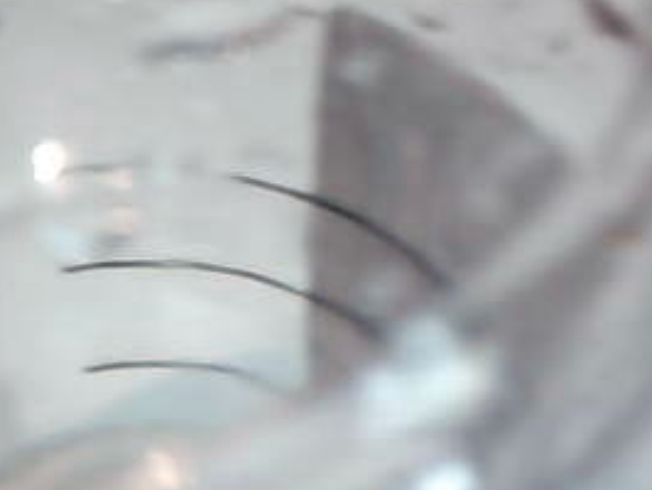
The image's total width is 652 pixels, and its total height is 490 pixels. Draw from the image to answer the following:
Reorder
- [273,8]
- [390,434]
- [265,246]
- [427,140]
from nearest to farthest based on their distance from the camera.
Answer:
1. [390,434]
2. [265,246]
3. [427,140]
4. [273,8]

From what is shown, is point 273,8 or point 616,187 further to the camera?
point 273,8

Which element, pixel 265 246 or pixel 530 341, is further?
pixel 265 246

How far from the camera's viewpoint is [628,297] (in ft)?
0.668

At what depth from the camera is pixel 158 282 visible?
0.695 feet

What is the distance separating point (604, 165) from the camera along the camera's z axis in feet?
0.761

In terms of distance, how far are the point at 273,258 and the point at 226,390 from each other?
0.114 feet

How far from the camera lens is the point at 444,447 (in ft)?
0.589

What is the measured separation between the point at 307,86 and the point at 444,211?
53mm

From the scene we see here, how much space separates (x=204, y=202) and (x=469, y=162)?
0.056 meters

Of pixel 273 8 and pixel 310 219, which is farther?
pixel 273 8

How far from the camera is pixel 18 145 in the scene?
247mm

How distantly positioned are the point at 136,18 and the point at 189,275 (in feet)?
0.326

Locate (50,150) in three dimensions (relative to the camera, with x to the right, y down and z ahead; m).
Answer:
(-0.062, -0.021, 0.245)

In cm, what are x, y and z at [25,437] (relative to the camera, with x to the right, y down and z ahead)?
(-5.0, 3.2, 18.3)

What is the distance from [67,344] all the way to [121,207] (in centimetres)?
3.9

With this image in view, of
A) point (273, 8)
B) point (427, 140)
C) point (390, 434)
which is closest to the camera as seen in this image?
point (390, 434)

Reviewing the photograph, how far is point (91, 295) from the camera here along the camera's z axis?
0.210 meters

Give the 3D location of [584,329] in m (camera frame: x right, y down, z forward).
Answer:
(0.044, 0.015, 0.198)

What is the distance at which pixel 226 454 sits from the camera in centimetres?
17.8

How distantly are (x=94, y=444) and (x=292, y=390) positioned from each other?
0.113ft

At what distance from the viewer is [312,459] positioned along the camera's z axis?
177 millimetres

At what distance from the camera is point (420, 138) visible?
243 millimetres
